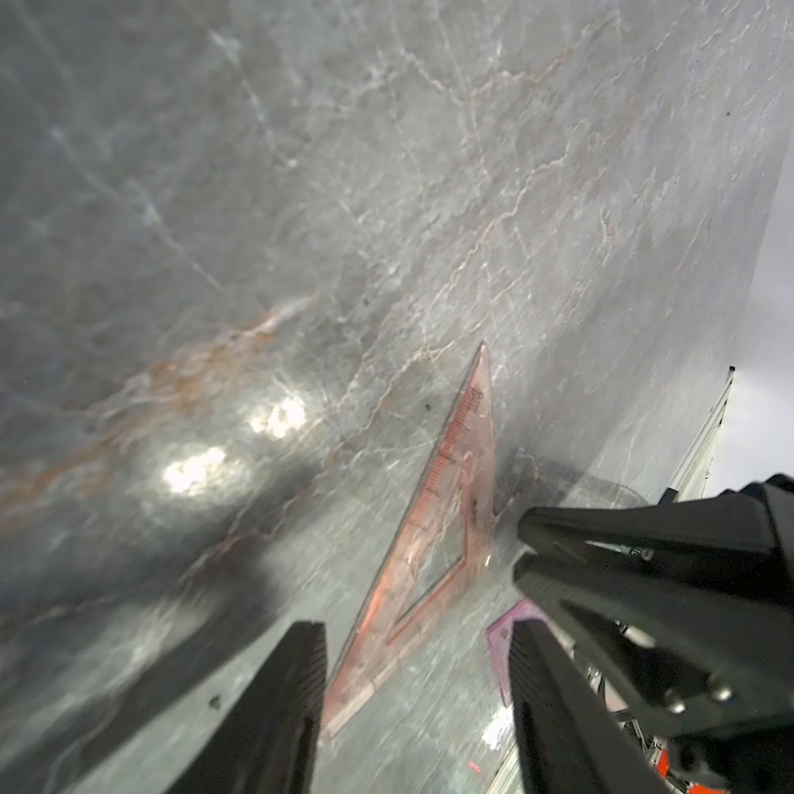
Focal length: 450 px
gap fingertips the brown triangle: 0.04 metres
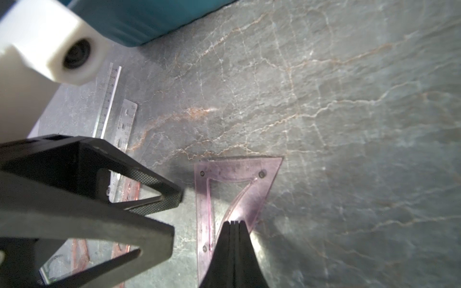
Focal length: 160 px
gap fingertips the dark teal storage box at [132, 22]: 0.18 metres
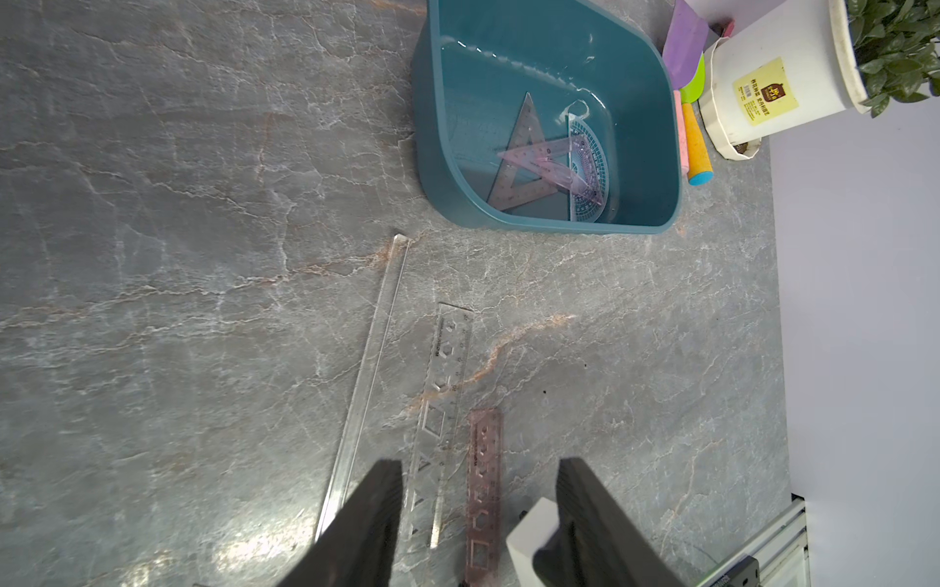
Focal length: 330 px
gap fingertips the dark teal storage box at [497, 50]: 0.30 metres
